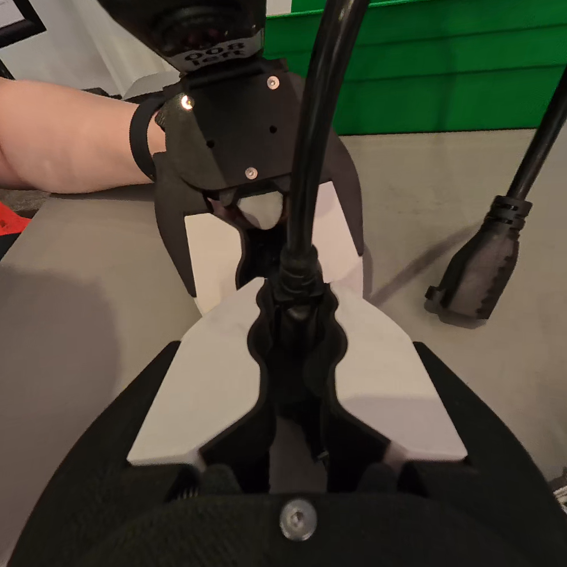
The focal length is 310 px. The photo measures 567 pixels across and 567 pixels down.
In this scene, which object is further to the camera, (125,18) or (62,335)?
(62,335)

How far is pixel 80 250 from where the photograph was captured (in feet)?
0.939

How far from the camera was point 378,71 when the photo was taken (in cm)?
27.5

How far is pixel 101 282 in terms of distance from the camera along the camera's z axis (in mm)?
255

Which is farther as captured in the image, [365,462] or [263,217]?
[263,217]

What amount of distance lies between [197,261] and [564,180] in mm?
278

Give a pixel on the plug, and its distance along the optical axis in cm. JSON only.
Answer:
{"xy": [295, 291], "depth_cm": 12.2}

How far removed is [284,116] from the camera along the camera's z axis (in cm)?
15.5

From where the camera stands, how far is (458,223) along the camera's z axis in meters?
0.226

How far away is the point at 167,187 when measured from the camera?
0.529 ft

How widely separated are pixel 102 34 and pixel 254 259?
2681mm

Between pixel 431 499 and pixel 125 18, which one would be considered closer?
pixel 431 499

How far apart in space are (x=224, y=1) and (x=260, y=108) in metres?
0.066

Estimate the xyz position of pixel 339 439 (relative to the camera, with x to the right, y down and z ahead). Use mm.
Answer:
(13, 36, 70)

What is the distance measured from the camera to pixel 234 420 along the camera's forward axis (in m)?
0.069

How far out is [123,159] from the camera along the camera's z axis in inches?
11.04

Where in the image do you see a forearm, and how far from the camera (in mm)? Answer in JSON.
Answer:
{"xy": [30, 137], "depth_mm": 301}

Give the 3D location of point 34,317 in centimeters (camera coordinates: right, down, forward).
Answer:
(-18.2, 2.7, 24.4)

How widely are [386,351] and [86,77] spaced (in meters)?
3.084
